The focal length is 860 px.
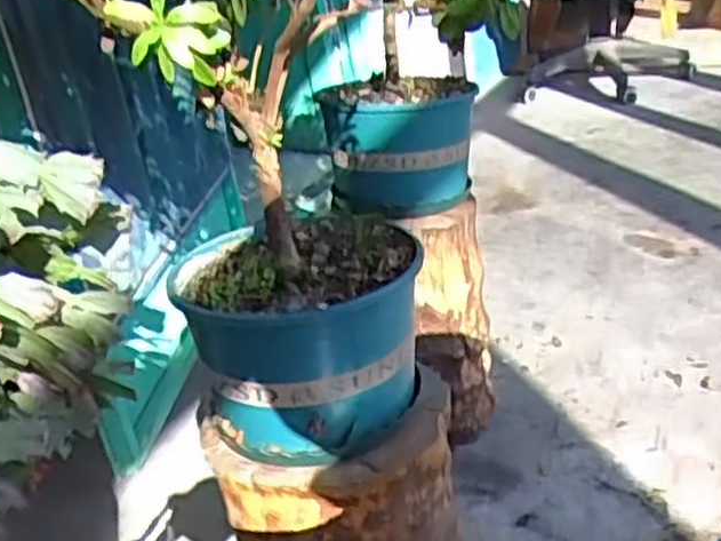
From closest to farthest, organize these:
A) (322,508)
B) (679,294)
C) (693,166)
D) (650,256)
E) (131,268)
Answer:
1. (322,508)
2. (131,268)
3. (679,294)
4. (650,256)
5. (693,166)

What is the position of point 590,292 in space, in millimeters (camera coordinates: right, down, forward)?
(415, 39, 1525)

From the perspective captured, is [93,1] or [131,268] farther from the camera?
[131,268]

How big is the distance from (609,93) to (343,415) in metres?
2.263

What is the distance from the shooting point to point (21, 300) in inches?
20.01

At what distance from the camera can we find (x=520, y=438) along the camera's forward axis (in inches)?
45.69

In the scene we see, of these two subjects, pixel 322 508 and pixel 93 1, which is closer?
pixel 93 1

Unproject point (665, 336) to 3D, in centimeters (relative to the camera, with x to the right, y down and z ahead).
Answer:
(48.5, 10.5, 133.6)

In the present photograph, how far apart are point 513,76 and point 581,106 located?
0.363 m

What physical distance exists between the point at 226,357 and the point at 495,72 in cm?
235.1

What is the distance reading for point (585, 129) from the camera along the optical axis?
7.635 feet

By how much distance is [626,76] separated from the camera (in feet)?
8.926

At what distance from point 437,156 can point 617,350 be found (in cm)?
50.0

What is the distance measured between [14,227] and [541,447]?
2.740ft

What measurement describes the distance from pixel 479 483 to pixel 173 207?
2.056 feet

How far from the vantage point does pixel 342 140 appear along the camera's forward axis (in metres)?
1.054

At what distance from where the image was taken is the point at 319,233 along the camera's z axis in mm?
775

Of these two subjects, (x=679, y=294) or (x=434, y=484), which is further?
(x=679, y=294)

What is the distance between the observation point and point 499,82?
276.9cm

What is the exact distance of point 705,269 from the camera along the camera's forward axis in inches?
60.11

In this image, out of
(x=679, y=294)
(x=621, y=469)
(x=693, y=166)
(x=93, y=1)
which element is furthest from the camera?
(x=693, y=166)

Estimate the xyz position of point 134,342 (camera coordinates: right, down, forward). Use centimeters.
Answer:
(-32.1, 10.2, 123.9)

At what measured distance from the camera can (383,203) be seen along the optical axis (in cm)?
105.8
